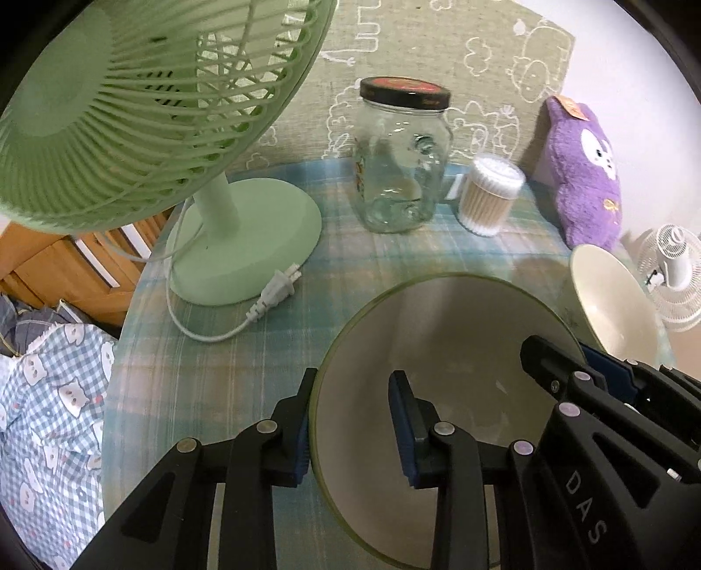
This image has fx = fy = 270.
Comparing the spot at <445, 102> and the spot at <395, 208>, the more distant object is the spot at <395, 208>.
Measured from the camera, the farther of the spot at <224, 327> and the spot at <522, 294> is the spot at <224, 327>.
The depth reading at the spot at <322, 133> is 278 millimetres.
